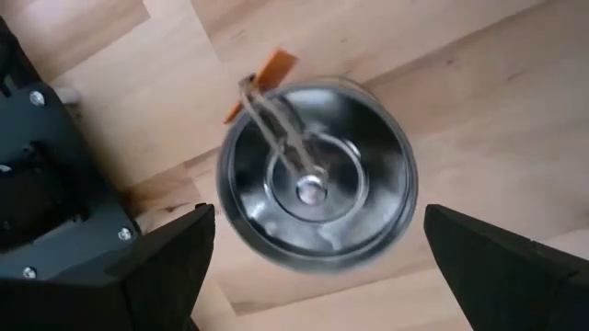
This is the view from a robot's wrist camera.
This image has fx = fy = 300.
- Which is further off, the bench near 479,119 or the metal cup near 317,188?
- The bench
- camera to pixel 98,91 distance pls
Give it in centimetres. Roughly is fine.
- 21 cm
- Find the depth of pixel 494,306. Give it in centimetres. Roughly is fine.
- 8 cm
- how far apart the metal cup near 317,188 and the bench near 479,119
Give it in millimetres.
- 129 mm
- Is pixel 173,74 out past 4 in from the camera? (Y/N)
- Y
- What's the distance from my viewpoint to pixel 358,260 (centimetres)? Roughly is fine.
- 12 cm
